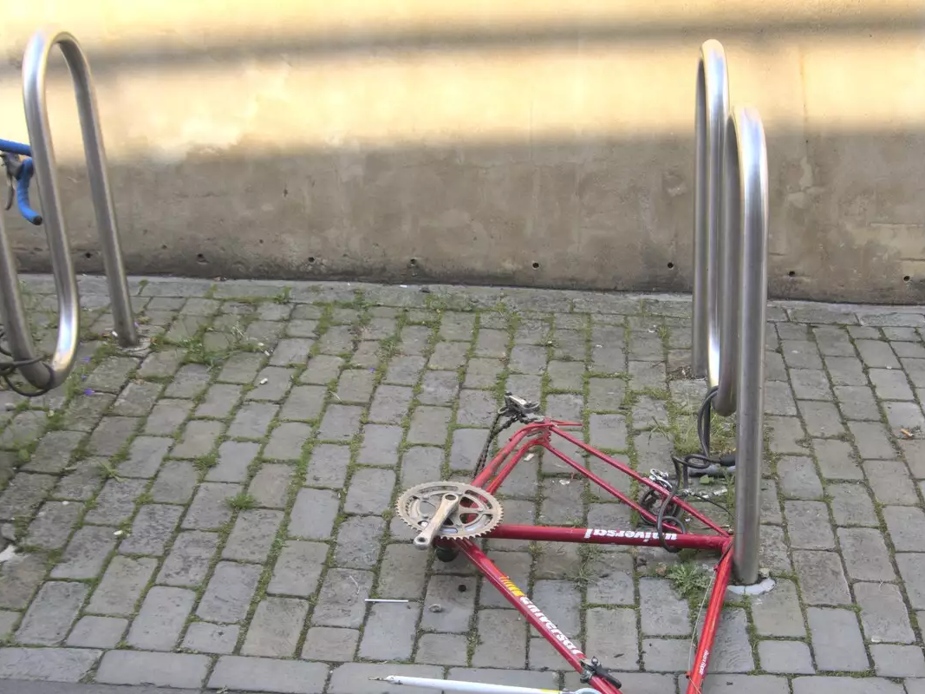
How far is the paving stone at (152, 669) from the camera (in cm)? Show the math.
Edge pixels: (98, 665), (206, 672)
True span ≈ 33.0 cm
Apparent span = √((206 − 98)² + (672 − 665)²) = 108 px
Focal length ≈ 1200 px
Distance = focal length × true span ÷ apparent span = 1200 × 33.0 ÷ 108 = 366.7 cm
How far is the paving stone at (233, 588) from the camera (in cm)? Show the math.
Edge pixels: (239, 563), (217, 622)
True span ≈ 21.0 cm
Apparent span = √((239 − 217)² + (622 − 563)²) = 63 px
Distance = focal length × true span ÷ apparent span = 1200 × 21.0 ÷ 63 = 400.0 cm
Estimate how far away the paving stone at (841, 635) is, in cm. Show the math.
Edge pixels: (838, 608), (838, 671)
True span ≈ 19.5 cm
Apparent span = 671 − 608 = 63 px
Distance = focal length × true span ÷ apparent span = 1200 × 19.5 ÷ 63 = 371.4 cm
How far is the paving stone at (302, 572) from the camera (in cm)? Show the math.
Edge pixels: (307, 541), (289, 595)
True span ≈ 19.3 cm
Apparent span = √((307 − 289)² + (595 − 541)²) = 57 px
Distance = focal length × true span ÷ apparent span = 1200 × 19.3 ÷ 57 = 406.3 cm
